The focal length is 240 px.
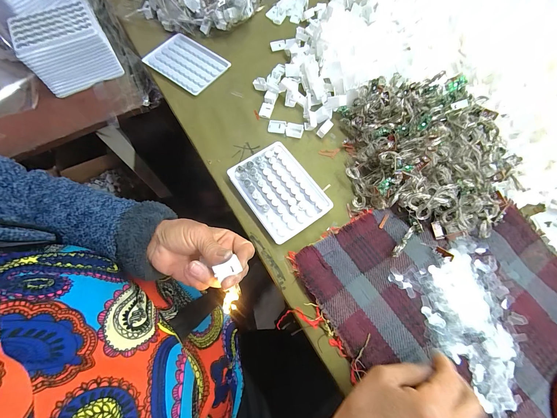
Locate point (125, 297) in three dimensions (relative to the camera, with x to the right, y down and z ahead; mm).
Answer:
(-164, 95, 260)

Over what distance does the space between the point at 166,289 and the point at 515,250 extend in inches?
18.73

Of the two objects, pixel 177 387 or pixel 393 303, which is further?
pixel 393 303

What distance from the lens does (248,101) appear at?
0.408m

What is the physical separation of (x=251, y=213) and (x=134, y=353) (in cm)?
19.4

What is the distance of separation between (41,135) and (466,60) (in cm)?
71.1

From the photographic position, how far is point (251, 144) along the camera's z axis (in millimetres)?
378

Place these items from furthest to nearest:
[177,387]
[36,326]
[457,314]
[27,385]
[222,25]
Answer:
1. [222,25]
2. [457,314]
3. [177,387]
4. [36,326]
5. [27,385]

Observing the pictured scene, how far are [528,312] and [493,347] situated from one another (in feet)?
0.223

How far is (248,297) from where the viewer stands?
3.291 ft

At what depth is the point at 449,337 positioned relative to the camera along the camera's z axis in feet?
0.886

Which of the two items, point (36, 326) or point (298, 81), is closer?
point (36, 326)

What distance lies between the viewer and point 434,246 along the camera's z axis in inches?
12.10

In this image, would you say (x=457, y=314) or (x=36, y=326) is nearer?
(x=36, y=326)

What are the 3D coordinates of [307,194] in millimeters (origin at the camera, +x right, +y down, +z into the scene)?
(40, -20, 337)

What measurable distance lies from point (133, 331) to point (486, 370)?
37.0 centimetres

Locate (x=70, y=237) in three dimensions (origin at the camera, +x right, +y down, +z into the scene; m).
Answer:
(-0.242, 0.033, 0.281)

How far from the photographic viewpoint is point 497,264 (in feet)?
0.998

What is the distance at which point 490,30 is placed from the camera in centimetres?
38.9

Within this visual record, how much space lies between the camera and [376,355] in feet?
0.877

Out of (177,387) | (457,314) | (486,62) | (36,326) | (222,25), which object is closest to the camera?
(36,326)

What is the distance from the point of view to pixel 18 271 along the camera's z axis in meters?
0.201

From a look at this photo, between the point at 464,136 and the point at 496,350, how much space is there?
9.73 inches
